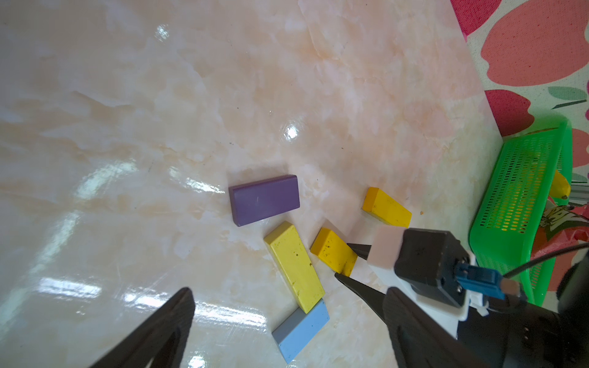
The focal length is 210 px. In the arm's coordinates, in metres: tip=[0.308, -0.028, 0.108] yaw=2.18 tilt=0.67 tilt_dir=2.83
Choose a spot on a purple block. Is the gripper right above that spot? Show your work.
Purple block: pixel (264, 198)
Spot straight below the gripper: (231, 235)
Gap right in the picture ≈ 0.024 m
Gap up in the picture ≈ 0.029 m
Picture right, in the arm's axes = (cos(yaw), sin(yaw)) = (cos(2.18), sin(2.18)) = (-0.572, 0.820)
Picture up, in the arm's axes = (-sin(yaw), cos(yaw)) = (-0.820, -0.572)
Move = gap right · picture right + gap up · picture up = 0.024 · (-0.572, 0.820) + 0.029 · (-0.820, -0.572) = (-0.038, 0.003) m
Goal = tip + move = (0.308, -0.028) + (-0.038, 0.003) = (0.270, -0.025) m
Distance to move = √((-0.038)² + 0.003²) = 0.038 m
Lined up (within 0.02 m)? 0.038 ≥ 0.02, so no
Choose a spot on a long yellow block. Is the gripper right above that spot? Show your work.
Long yellow block: pixel (283, 240)
Spot straight below the gripper: (231, 235)
Gap right in the picture ≈ 0.043 m
Gap up in the picture ≈ -0.008 m
Picture right, in the arm's axes = (cos(yaw), sin(yaw)) = (cos(2.18), sin(2.18)) = (-0.572, 0.820)
Picture up, in the arm's axes = (-sin(yaw), cos(yaw)) = (-0.820, -0.572)
Move = gap right · picture right + gap up · picture up = 0.043 · (-0.572, 0.820) + (-0.008) · (-0.820, -0.572) = (-0.018, 0.040) m
Goal = tip + move = (0.308, -0.028) + (-0.018, 0.040) = (0.290, 0.012) m
Distance to move = √((-0.018)² + 0.040²) = 0.044 m
Lined up (within 0.02 m)? 0.044 ≥ 0.02, so no
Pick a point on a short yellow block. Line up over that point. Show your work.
Short yellow block: pixel (330, 248)
Spot straight below the gripper: (231, 235)
Gap right in the picture ≈ 0.102 m
Gap up in the picture ≈ -0.029 m
Picture right, in the arm's axes = (cos(yaw), sin(yaw)) = (cos(2.18), sin(2.18)) = (-0.572, 0.820)
Picture up, in the arm's axes = (-sin(yaw), cos(yaw)) = (-0.820, -0.572)
Move = gap right · picture right + gap up · picture up = 0.102 · (-0.572, 0.820) + (-0.029) · (-0.820, -0.572) = (-0.035, 0.100) m
Goal = tip + move = (0.308, -0.028) + (-0.035, 0.100) = (0.273, 0.072) m
Distance to move = √((-0.035)² + 0.100²) = 0.106 m
Lined up before moving (within 0.02 m)? 0.106 ≥ 0.02, so no
